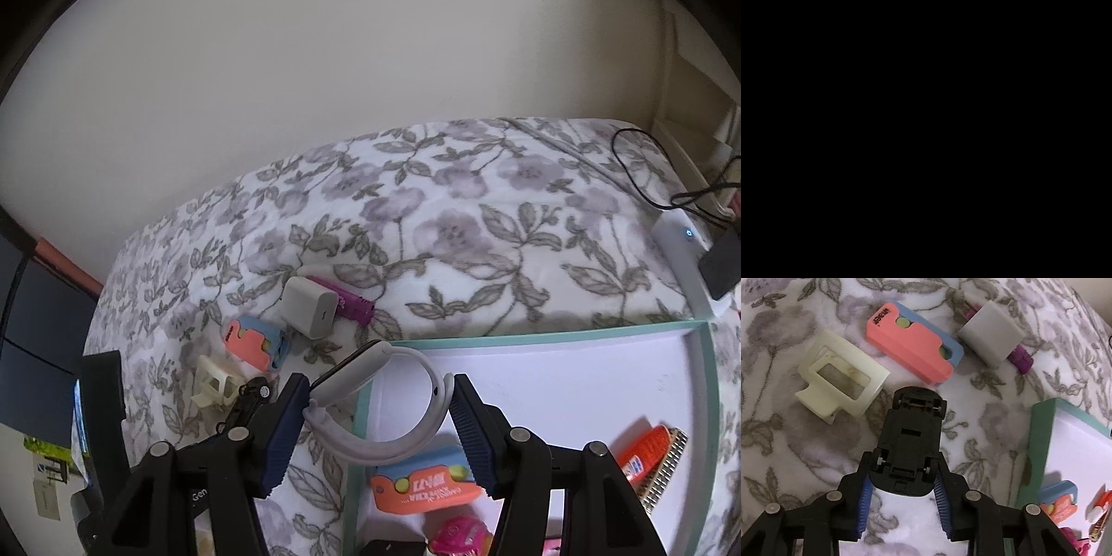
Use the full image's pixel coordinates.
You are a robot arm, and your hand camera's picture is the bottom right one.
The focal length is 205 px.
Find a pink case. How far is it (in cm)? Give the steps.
Location: (914, 347)
Edges: (873, 313), (953, 371)
Apparent size = √((953 − 873)² + (371 − 313)²) = 99 px
True size ≈ 6.9 cm
Depth = focal length × true size ÷ apparent size = 205 × 6.9 ÷ 99 = 14.3 cm
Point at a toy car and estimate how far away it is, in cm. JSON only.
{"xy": [911, 440], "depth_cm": 10.8}
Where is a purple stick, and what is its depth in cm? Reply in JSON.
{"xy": [1021, 355], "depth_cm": 16.5}
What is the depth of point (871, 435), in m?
0.137
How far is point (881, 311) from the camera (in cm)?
13.5
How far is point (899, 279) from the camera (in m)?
0.166
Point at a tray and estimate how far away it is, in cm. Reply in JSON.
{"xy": [1040, 440], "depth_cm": 14.1}
